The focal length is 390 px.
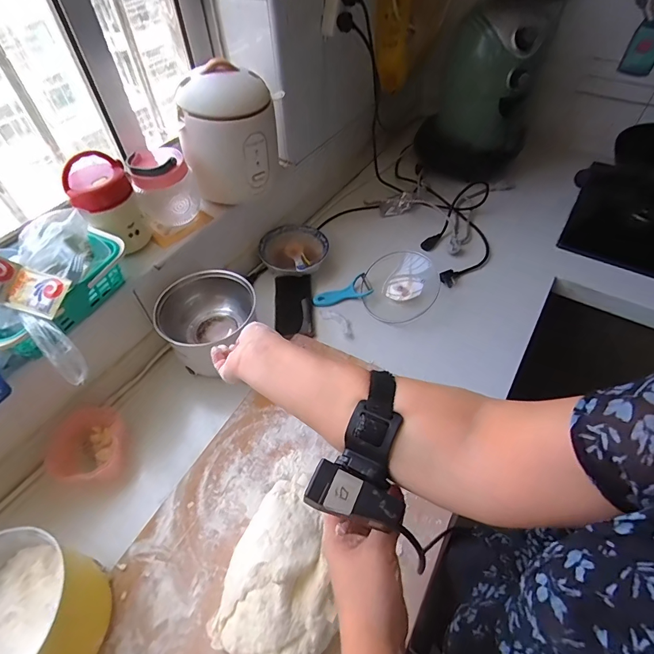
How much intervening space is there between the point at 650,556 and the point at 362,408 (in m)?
0.175

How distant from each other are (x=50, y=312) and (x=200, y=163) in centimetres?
35.8

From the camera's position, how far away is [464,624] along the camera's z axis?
0.369 meters

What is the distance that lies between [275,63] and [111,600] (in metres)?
0.872

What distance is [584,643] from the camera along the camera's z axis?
19.6 centimetres

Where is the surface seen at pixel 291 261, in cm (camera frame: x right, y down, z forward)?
(-7.6, -14.0, 84.5)

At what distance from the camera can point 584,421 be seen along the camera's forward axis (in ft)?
0.701

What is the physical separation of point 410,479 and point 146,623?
1.387ft

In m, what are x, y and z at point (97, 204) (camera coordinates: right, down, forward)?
(-0.362, -0.193, 0.618)

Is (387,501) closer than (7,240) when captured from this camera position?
Yes

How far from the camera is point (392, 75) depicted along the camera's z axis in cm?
106.9

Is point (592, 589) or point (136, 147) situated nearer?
point (592, 589)

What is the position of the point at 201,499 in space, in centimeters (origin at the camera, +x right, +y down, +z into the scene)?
(-18.1, 25.0, 56.9)

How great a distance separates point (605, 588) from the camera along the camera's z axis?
0.583 ft

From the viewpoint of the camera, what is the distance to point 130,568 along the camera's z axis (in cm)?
51.6

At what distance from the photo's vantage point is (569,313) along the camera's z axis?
0.864m

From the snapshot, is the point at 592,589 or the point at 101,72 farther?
the point at 101,72

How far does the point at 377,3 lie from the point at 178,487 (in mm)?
1045

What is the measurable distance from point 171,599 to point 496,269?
850 mm

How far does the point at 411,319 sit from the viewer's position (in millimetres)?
791

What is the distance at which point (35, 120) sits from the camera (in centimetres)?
65.5

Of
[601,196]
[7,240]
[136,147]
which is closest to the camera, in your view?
[7,240]

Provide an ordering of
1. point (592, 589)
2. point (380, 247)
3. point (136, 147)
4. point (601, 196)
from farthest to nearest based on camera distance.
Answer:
1. point (380, 247)
2. point (601, 196)
3. point (136, 147)
4. point (592, 589)
